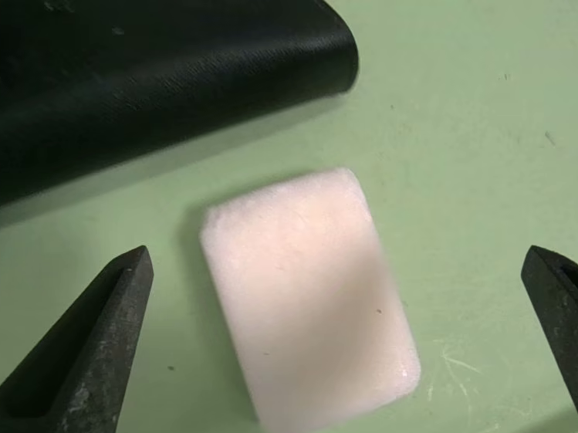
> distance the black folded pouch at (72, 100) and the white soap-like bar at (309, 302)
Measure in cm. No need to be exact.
Approx. 10 cm
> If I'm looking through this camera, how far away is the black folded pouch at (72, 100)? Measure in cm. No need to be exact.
Approx. 16 cm
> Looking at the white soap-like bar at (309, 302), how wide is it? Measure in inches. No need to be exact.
Approx. 2 in
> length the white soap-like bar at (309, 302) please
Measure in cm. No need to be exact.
Approx. 8 cm
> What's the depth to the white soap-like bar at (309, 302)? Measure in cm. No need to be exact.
Approx. 17 cm
